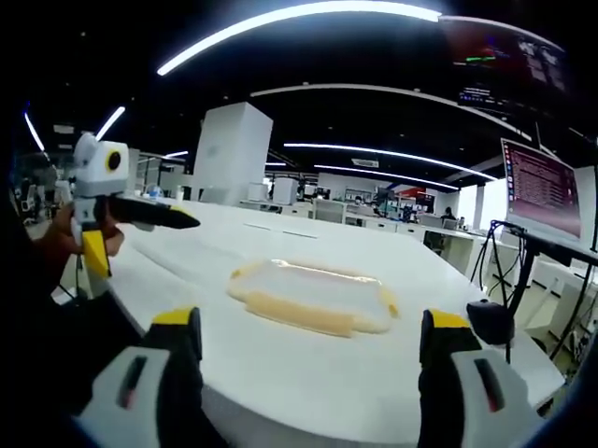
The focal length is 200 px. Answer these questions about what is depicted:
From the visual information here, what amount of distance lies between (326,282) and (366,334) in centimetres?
12.7

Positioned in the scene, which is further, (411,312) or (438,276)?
(438,276)

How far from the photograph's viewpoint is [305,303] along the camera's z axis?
222 mm

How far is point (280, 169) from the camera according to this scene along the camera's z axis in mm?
5036

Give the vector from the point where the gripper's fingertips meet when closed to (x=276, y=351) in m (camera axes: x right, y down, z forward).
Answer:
(-0.038, 0.049, 0.012)

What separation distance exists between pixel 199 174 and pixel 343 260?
12.139 ft

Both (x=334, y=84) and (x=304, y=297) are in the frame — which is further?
(x=334, y=84)

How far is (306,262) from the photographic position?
0.390 m

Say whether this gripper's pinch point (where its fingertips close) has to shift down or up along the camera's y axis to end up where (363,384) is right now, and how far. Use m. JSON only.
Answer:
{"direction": "down", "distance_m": 0.062}

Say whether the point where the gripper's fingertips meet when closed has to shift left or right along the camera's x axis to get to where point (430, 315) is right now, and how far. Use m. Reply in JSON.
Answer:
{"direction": "right", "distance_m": 0.061}

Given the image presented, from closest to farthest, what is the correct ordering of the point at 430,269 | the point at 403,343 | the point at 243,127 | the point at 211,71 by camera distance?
the point at 403,343
the point at 430,269
the point at 211,71
the point at 243,127

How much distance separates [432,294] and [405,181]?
17.401ft

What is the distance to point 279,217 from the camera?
114.5 cm

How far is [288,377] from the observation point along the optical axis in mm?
112

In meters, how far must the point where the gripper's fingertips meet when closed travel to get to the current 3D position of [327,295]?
0.130

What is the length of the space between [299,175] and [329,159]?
0.914m

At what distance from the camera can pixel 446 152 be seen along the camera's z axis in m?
3.665

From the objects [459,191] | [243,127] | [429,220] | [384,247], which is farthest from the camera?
[459,191]

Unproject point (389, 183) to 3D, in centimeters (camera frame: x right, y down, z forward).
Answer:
(210.7, -113.9, 478.9)

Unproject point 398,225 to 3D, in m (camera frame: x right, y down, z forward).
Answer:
(1.143, -0.018, 2.335)

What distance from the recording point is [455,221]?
3.439 meters

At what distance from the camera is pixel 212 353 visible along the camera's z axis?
0.391 feet

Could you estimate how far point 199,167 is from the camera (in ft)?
10.639

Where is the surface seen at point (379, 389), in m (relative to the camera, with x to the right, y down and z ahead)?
(0.052, 0.120, 0.101)

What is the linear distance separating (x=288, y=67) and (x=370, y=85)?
118.7 centimetres

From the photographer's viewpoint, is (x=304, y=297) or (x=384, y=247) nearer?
(x=304, y=297)

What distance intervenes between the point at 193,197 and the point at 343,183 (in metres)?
3.562
